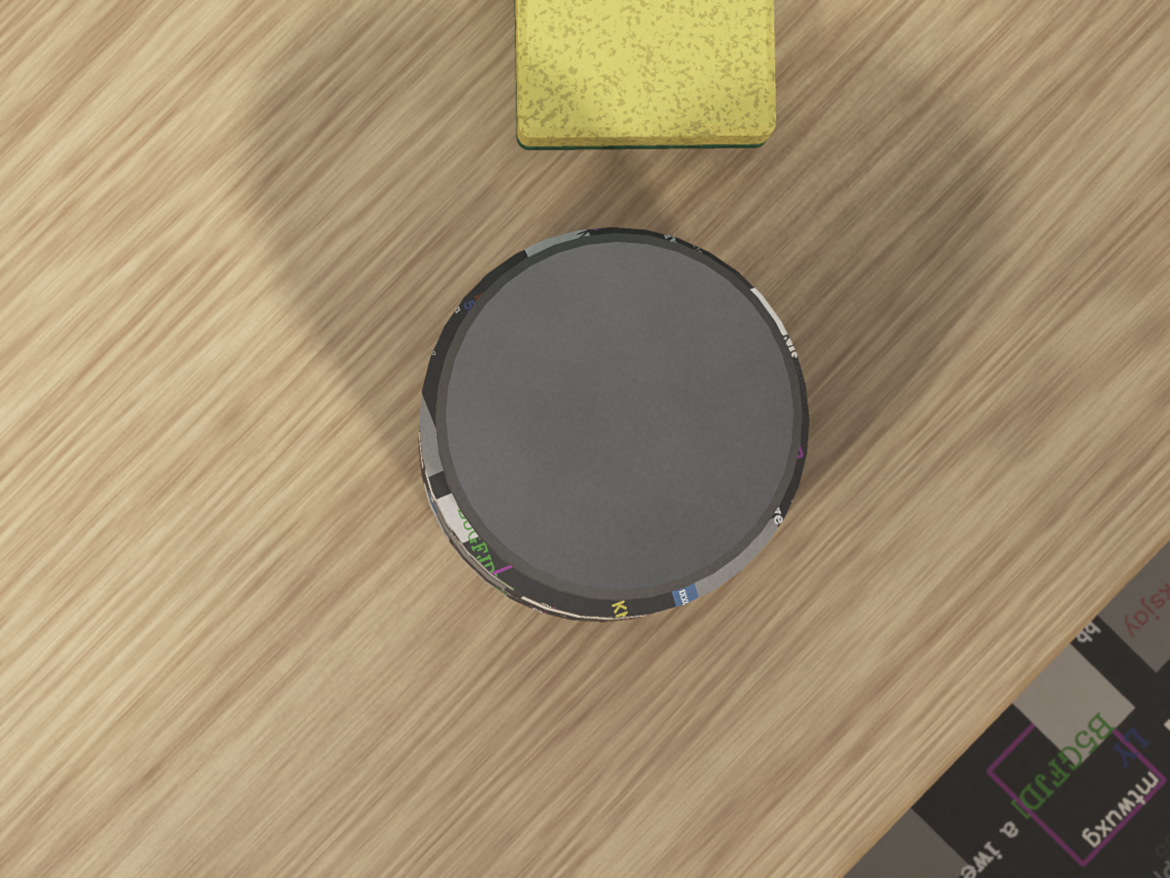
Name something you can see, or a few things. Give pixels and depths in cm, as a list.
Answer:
- jar [611,424]: 83.3 cm

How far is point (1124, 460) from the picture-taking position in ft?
3.06

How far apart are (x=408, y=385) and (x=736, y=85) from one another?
10.0 centimetres

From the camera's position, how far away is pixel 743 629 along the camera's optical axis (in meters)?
0.93

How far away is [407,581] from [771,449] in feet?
0.40

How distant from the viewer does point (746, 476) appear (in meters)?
0.83

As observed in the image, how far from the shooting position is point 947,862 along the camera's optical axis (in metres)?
1.74

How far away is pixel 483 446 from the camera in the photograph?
2.729 ft

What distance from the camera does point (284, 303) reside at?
3.041 feet

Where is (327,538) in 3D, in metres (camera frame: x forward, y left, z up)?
(0.924, 0.057, -0.022)

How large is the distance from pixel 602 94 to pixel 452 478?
0.383 feet

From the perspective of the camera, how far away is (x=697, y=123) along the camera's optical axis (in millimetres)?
909

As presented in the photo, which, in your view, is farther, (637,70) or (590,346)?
(637,70)

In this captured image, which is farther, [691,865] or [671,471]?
[691,865]

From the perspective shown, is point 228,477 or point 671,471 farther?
point 228,477

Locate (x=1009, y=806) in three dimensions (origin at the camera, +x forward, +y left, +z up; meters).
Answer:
(1.740, -0.178, -0.154)

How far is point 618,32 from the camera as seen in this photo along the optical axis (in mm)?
909

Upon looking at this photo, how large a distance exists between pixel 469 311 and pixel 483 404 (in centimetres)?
1.9
